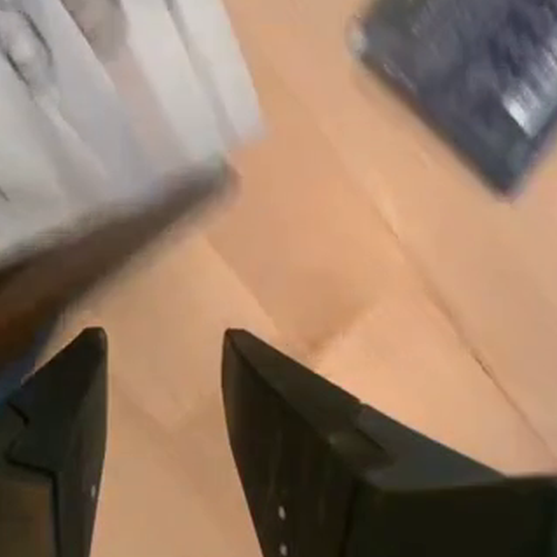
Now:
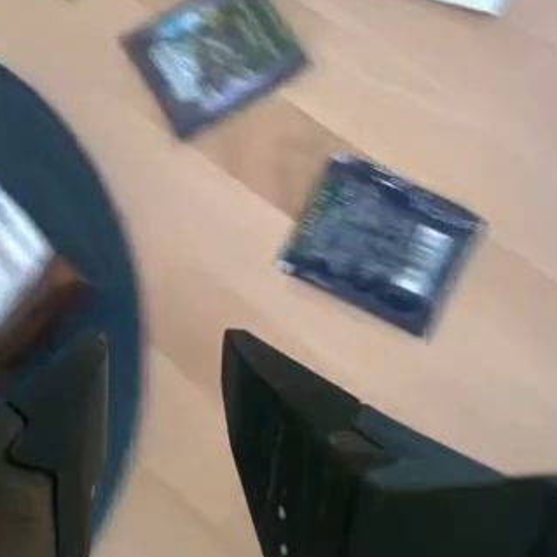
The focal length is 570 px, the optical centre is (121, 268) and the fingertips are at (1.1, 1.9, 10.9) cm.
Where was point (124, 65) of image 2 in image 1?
out of view
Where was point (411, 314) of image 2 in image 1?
[505, 158]
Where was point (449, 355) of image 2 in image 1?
[534, 223]
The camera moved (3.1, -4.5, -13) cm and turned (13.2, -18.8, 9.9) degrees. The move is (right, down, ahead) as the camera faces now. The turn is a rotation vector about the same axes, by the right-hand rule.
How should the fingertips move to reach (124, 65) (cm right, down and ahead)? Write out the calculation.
Match in image 1: out of view, so can't triangulate
Depth ≈ 30.4 cm
Right of the camera = (x - centre x) * depth / focal length = (124 - 121) * 30.4 / 570 = 0.2 cm
Down from the camera = (y - centre y) * depth / focal length = (65 - 268) * 30.4 / 570 = -10.8 cm
From the fingertips = (right, down, depth) - fingertips = (0.2, -10.8, 30.4) - (1.1, 1.9, 10.9) = (-0.9, -12.7, 19.5) cm
Between the fingers? no
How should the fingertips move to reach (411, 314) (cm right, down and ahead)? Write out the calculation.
Match in image 1: (505, 158)
Lens distortion: small
Corrected for the turn = (505, 158) rotated by (-13.2, 18.8, -9.9) degrees = (819, 173)
Shift in x = 819 - 411 = 408 px
Pixels from centre = 819 - 121 = 698 px
Depth = (focal length * move right - pixels from centre * move ahead) / shift = (570 * 3.1 - 698 * (-13)) / 408 = (1767 - (-9074)) / 408 = 10841 / 408 = 26.6 cm
Right of the camera = (x - centre x) * depth / focal length = (411 - 121) * 26.6 / 570 = 13.5 cm
Down from the camera = (y - centre y) * depth / focal length = (314 - 268) * 26.6 / 570 = 2.1 cm
From the fingertips = (right, down, depth) - fingertips = (13.5, 2.1, 26.6) - (1.1, 1.9, 10.9) = (12.4, 0.2, 15.7) cm
Between the fingers? no
